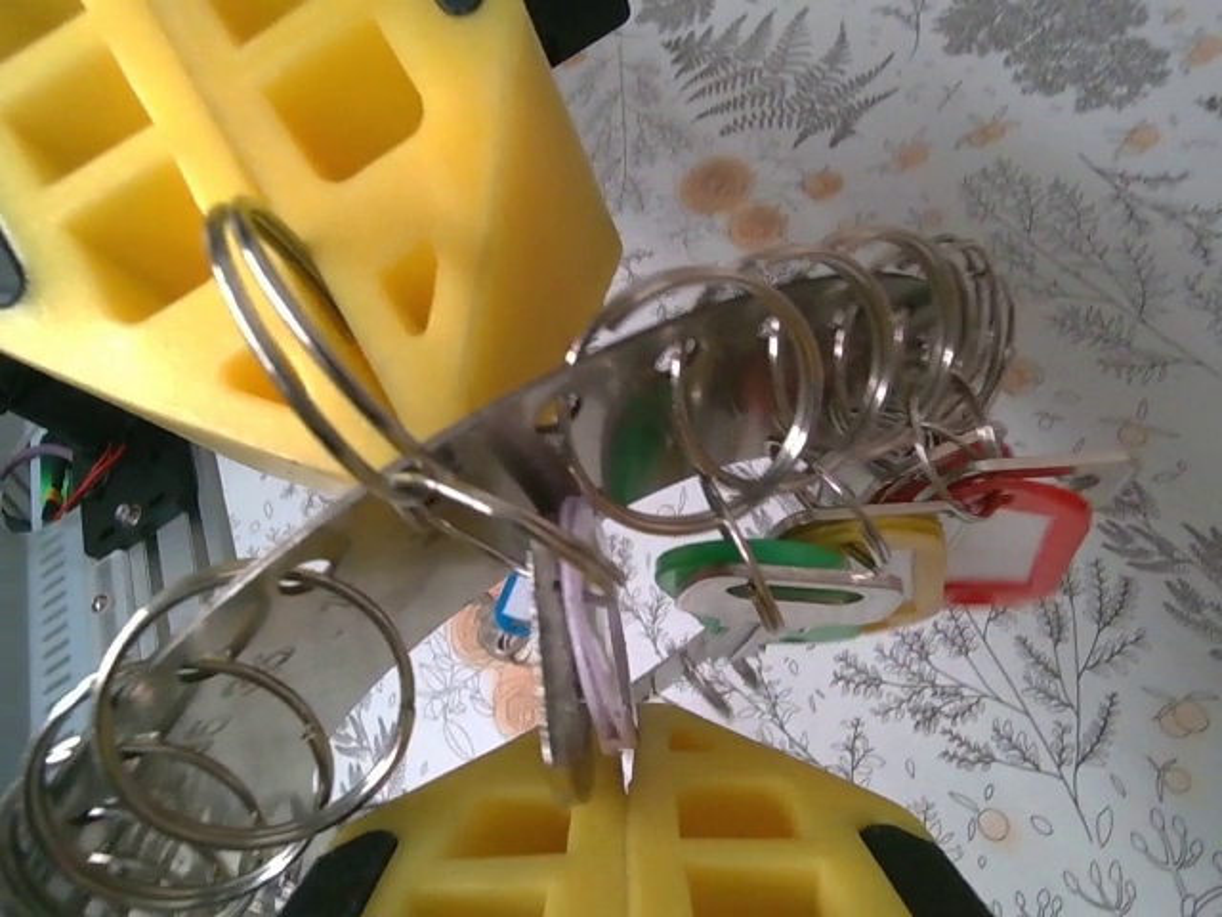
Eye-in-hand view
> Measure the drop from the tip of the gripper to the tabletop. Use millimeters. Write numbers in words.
One hundred ninety-three millimetres.
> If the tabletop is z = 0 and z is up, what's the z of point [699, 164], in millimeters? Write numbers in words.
Zero millimetres.
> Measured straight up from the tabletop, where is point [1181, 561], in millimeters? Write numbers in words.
Zero millimetres.
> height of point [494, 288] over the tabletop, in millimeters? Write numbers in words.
Two hundred forty-eight millimetres.
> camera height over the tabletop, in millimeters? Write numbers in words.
Two hundred eighty-seven millimetres.
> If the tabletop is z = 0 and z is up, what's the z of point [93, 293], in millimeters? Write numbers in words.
Two hundred fifty-seven millimetres.
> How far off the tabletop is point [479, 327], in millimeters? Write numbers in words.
Two hundred forty-seven millimetres.
